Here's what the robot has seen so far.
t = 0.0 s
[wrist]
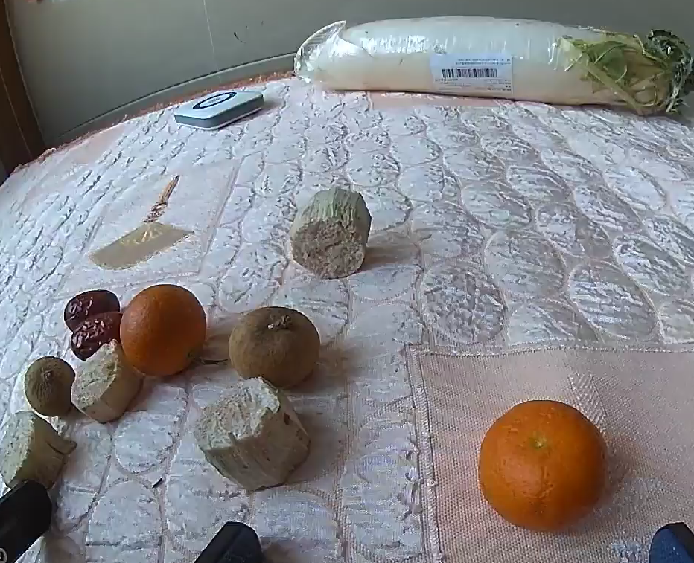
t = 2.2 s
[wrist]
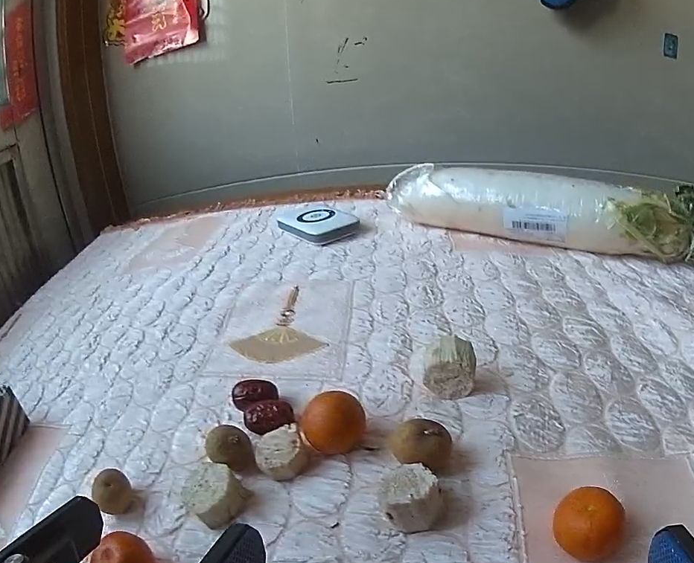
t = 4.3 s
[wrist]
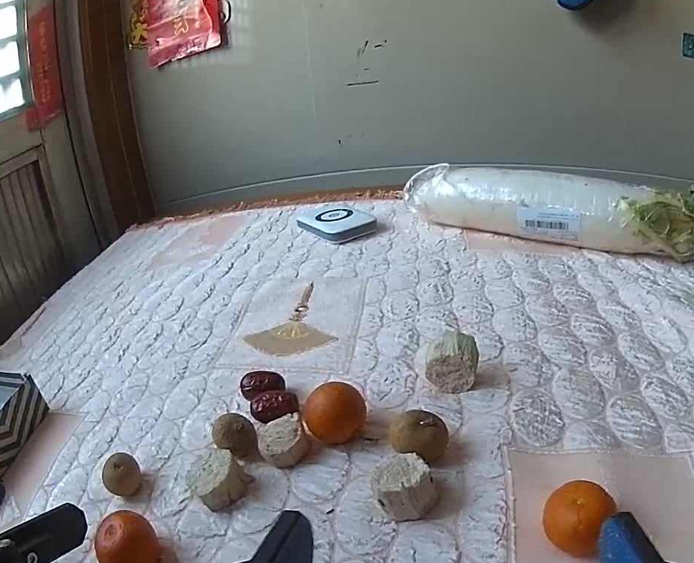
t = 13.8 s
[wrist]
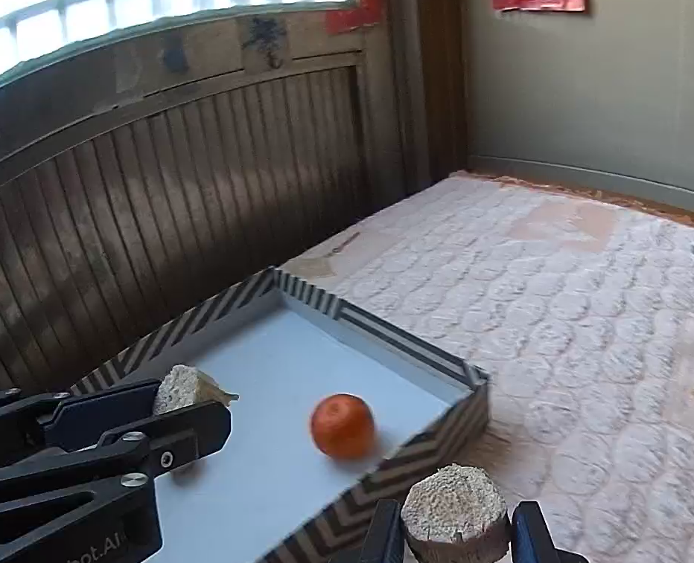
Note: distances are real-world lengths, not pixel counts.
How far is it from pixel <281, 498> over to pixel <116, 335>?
Best guess: 0.339 m.
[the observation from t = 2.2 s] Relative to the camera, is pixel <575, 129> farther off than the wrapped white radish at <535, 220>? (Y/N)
Y
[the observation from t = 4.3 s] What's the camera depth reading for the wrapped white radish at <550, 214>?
The wrapped white radish at <550, 214> sits about 0.396 m away.
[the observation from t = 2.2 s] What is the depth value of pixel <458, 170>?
It's 0.449 m away.
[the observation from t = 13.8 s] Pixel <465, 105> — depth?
The camera is 0.801 m from pixel <465, 105>.
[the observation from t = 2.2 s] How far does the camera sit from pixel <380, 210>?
Roughly 0.554 m.
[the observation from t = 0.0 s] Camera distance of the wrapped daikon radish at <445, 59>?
Roughly 0.319 m.
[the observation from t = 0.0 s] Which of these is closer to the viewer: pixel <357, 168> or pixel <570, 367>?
That's pixel <570, 367>.
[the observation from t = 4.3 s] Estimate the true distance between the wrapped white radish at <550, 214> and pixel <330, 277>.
Around 0.211 m, point to point.
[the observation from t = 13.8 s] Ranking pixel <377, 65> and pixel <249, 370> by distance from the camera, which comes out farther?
My answer is pixel <377, 65>.
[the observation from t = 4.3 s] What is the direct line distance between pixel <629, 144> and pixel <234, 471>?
I get 0.808 m.
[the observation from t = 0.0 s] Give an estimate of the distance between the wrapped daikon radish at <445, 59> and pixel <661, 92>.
~0.165 m
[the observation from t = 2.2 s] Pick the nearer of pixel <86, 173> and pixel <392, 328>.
Pixel <392, 328> is in front.
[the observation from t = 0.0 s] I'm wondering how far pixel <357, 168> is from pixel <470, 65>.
Around 0.138 m.
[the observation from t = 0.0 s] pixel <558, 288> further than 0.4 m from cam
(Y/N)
N
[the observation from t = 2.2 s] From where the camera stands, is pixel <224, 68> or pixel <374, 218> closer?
It's pixel <374, 218>.
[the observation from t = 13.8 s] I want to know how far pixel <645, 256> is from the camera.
Depth: 0.379 m.
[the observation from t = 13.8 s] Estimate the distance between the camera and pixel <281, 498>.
About 0.215 m from the camera.
